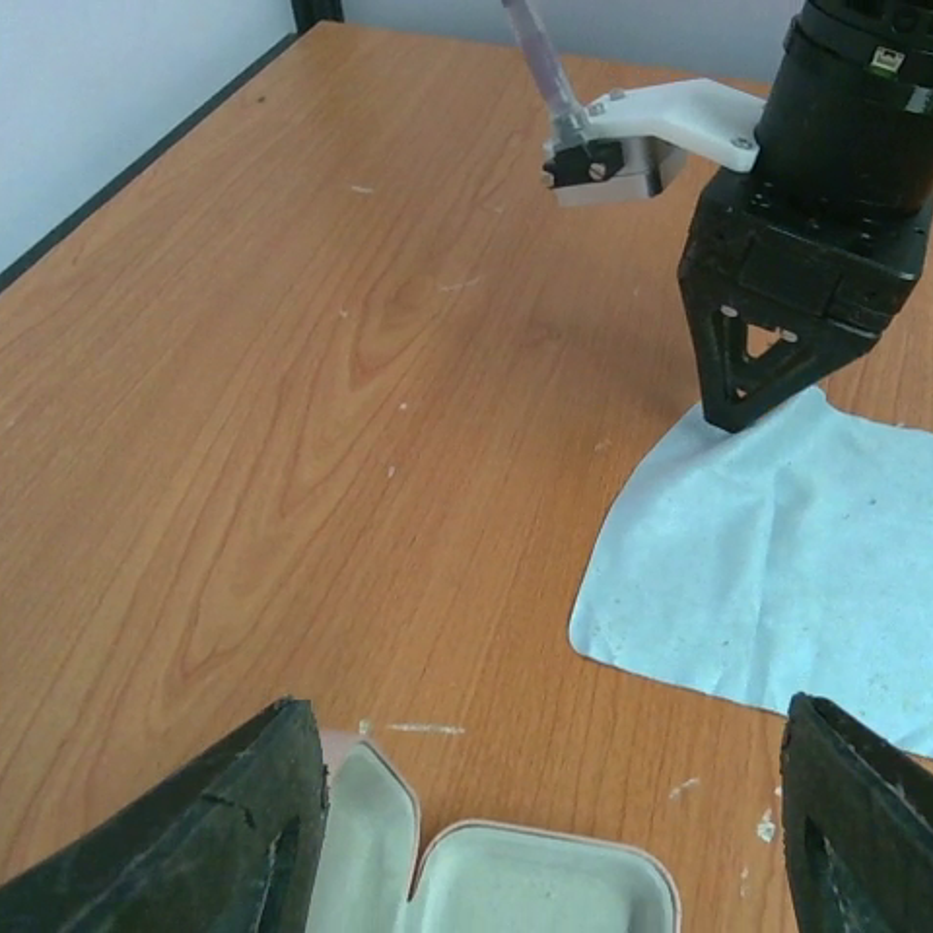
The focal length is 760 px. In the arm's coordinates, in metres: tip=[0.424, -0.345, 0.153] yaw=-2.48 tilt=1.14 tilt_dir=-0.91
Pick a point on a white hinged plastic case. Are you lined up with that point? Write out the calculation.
White hinged plastic case: at (525, 879)
Going straight down, the gripper lands: below the picture
Gap right in the picture ≈ -0.005 m
Gap up in the picture ≈ 0.014 m
Picture right, in the arm's axes = (cos(yaw), sin(yaw)) = (cos(-2.48), sin(-2.48)) = (-0.789, -0.614)
Picture up, in the arm's axes = (-sin(yaw), cos(yaw)) = (0.614, -0.789)
Move = gap right · picture right + gap up · picture up = -0.005 · (-0.789, -0.614) + 0.014 · (0.614, -0.789) = (0.013, -0.008) m
Goal = tip + move = (0.424, -0.345) + (0.013, -0.008) = (0.437, -0.353) m
Distance to move = √(0.013² + (-0.008)²) = 0.015 m
Lined up (within 0.02 m)? 0.015 < 0.02, so yes
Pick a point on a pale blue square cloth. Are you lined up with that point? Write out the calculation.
Pale blue square cloth: at (801, 564)
Going straight down, the gripper lands: below the picture
Gap right in the picture ≈ 0.093 m
Gap up in the picture ≈ 0.120 m
Picture right, in the arm's axes = (cos(yaw), sin(yaw)) = (cos(-2.48), sin(-2.48)) = (-0.789, -0.614)
Picture up, in the arm's axes = (-sin(yaw), cos(yaw)) = (0.614, -0.789)
Move = gap right · picture right + gap up · picture up = 0.093 · (-0.789, -0.614) + 0.120 · (0.614, -0.789) = (0.000, -0.152) m
Goal = tip + move = (0.424, -0.345) + (0.000, -0.152) = (0.424, -0.497) m
Distance to move = √(0.000² + (-0.152)²) = 0.152 m
Lined up (within 0.02 m)? 0.152 ≥ 0.02, so no
